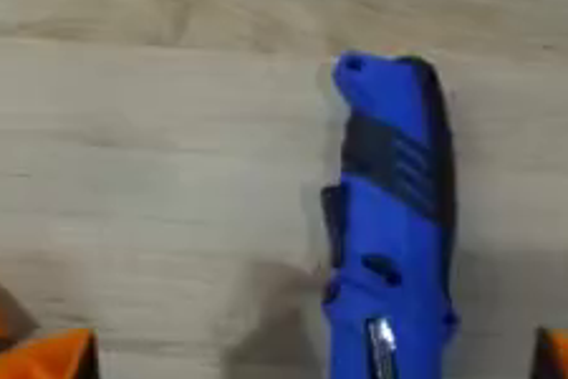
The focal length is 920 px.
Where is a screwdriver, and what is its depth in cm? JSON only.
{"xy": [390, 319], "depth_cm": 36.7}
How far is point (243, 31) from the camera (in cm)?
41.2
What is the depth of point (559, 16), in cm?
41.1
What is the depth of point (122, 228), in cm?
41.1
